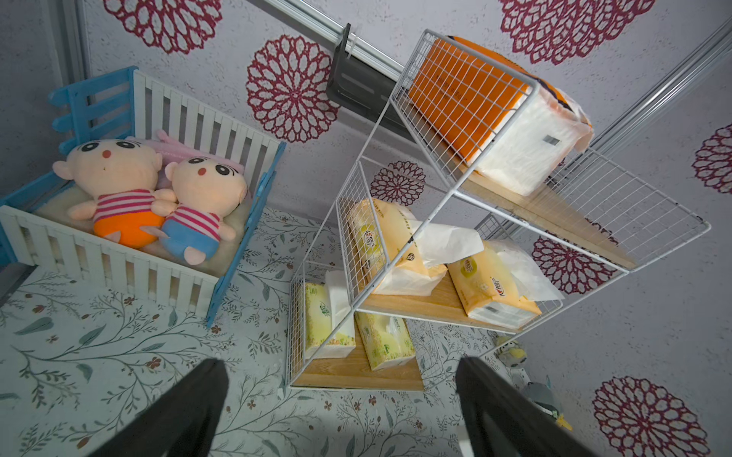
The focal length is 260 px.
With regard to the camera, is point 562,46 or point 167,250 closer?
point 167,250

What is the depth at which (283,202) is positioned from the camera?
751 millimetres

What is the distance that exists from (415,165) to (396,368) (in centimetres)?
49.3

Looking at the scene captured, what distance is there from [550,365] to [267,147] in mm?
965

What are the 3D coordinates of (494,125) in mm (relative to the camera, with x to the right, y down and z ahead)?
(116, -75, 201)

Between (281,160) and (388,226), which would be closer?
(388,226)

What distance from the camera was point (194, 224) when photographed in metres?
0.403

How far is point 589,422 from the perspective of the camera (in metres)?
0.655

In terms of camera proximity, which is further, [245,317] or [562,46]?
[562,46]

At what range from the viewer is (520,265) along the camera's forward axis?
38.5 centimetres

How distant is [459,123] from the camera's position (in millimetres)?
238

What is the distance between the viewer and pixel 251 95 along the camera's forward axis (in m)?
0.562

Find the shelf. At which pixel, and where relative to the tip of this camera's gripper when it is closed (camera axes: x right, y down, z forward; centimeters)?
[554, 221], offset (20.0, -5.5, 15.2)

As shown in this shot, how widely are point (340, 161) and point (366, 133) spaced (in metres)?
0.098

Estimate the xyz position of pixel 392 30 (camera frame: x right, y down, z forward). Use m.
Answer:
(0.089, -0.364, 0.506)

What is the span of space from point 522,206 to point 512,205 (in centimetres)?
1.5

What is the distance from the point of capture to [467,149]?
0.218 meters

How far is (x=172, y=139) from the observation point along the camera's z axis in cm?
50.4
